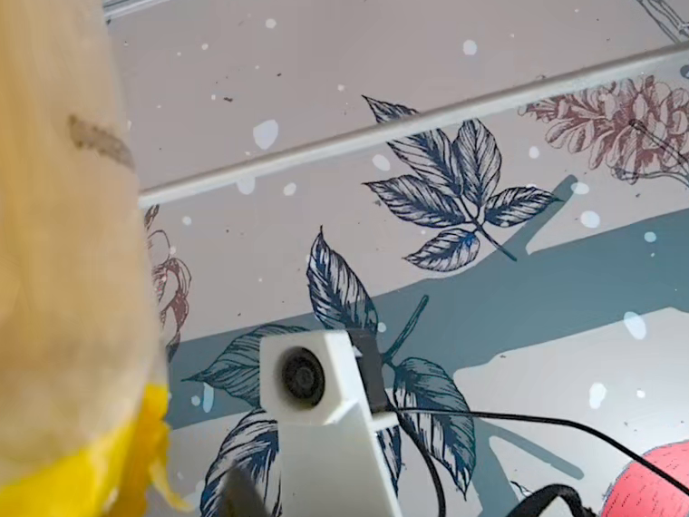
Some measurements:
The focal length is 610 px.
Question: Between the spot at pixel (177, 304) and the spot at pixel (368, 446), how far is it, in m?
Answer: 0.512 metres

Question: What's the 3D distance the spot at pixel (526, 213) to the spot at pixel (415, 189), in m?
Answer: 0.114 metres

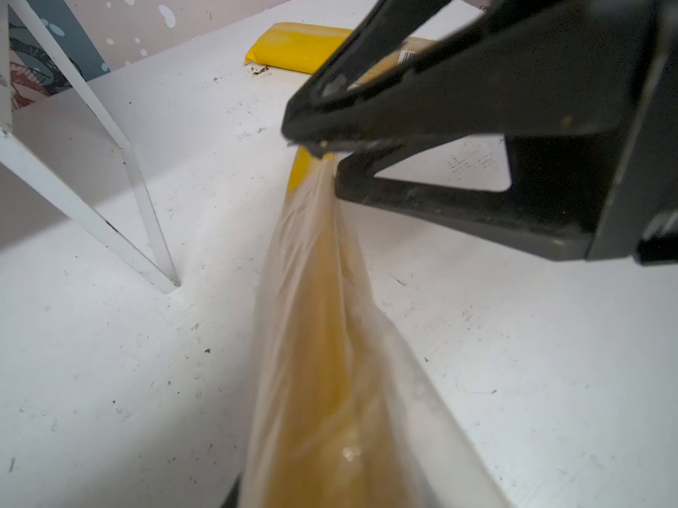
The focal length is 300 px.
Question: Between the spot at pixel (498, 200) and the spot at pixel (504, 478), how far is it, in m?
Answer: 0.182 metres

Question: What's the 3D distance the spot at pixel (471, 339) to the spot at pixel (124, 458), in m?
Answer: 0.253 metres

